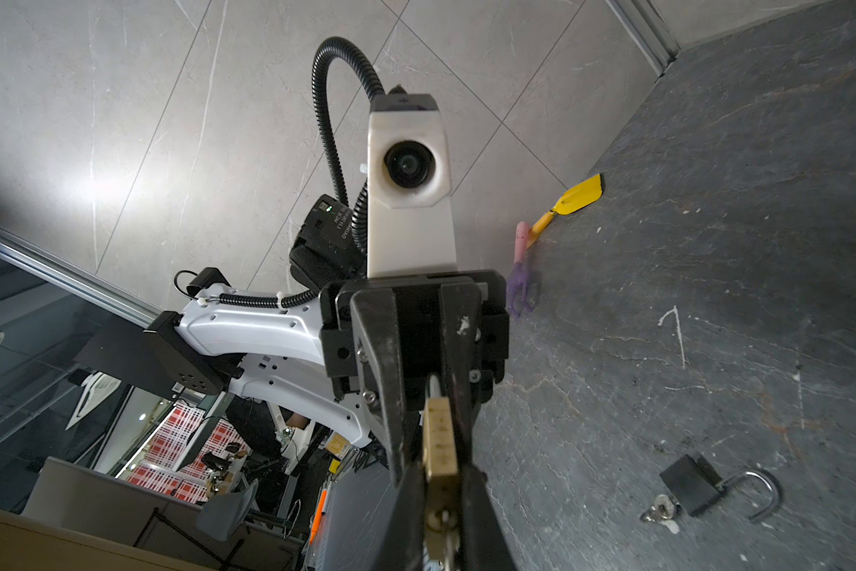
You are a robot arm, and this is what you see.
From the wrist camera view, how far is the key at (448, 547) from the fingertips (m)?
approximately 0.017 m
